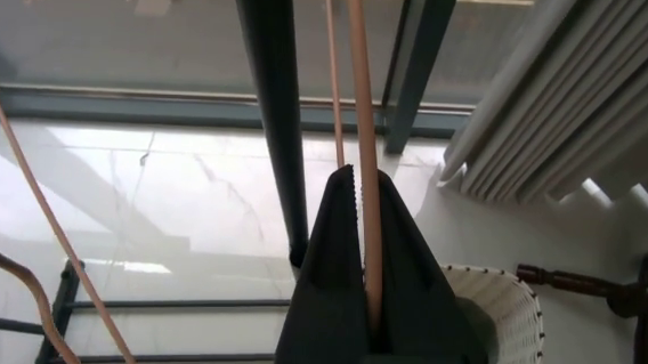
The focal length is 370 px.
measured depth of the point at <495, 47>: 40.9 inches
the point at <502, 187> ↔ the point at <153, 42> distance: 46.3 inches
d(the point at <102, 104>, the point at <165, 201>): 17.8 inches
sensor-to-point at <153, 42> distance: 44.8 inches
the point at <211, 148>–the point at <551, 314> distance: 47.7 inches
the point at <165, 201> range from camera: 48.3 inches
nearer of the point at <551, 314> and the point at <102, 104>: the point at <551, 314>
